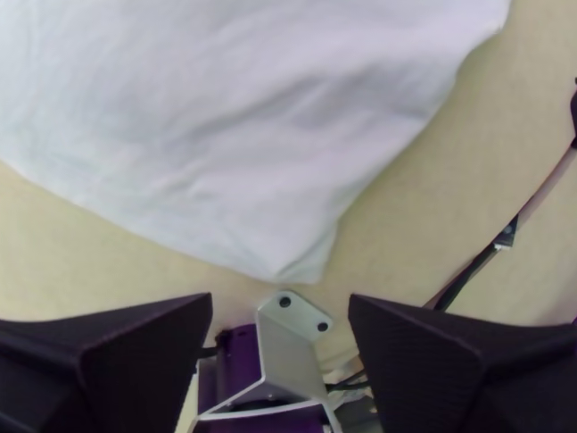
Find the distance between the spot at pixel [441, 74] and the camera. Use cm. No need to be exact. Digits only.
14
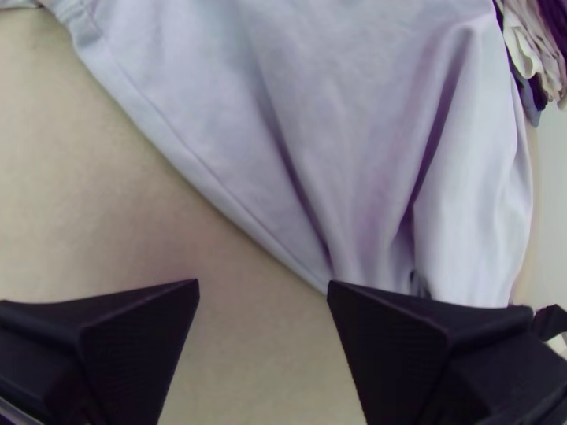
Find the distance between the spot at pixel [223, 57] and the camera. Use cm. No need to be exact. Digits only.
11
